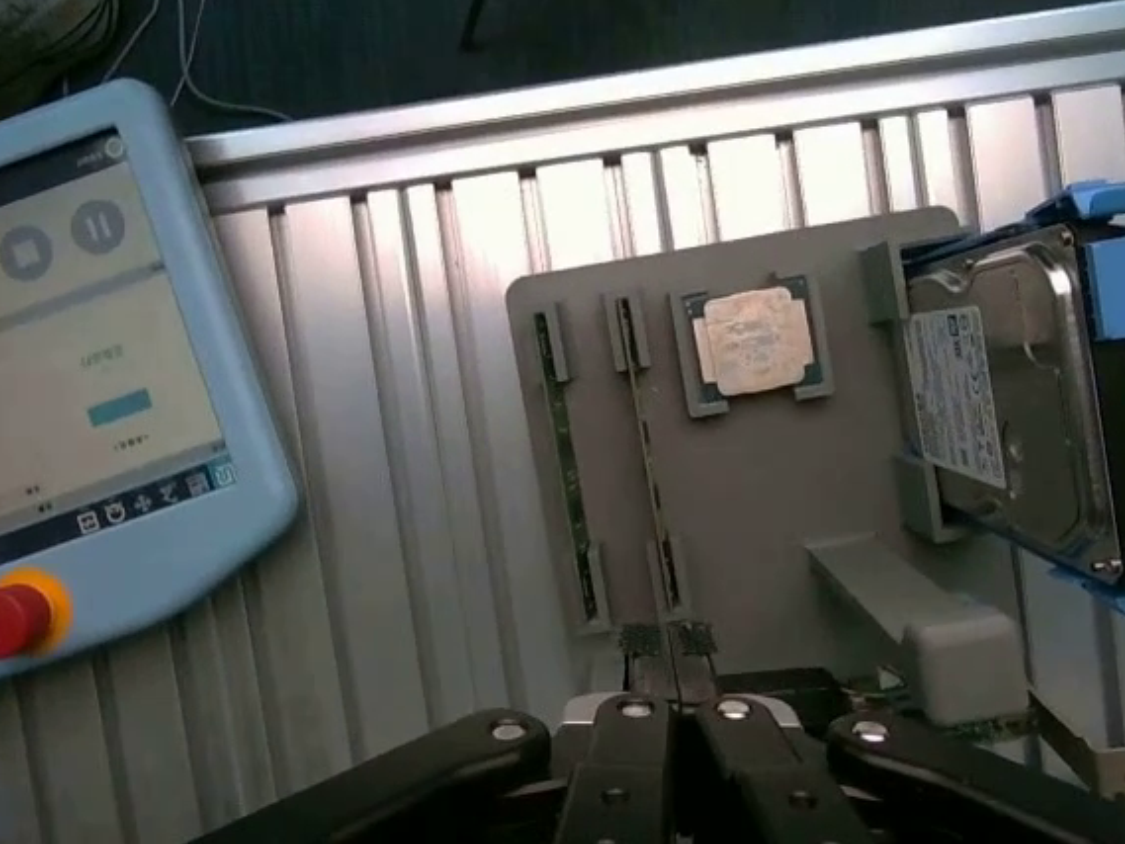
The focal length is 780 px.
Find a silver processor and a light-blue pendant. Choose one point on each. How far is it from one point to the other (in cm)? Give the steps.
Silver processor: pixel (748, 337), depth ~ 33.8 cm
Light-blue pendant: pixel (101, 394), depth ~ 33.6 cm
Gap across the image ~ 28.2 cm
Depth gap = 33.8 - 33.6 = 0.2 cm
Distance = sqrt(gap across the image**2 + depth gap**2) = sqrt(28.2**2 + 0.2**2) = 28.2 cm
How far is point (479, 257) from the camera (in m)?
0.361
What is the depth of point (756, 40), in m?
1.148
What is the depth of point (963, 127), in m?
0.357
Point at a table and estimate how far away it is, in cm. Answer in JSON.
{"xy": [378, 295], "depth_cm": 36.6}
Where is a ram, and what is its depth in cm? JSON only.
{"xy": [647, 461], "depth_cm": 33.8}
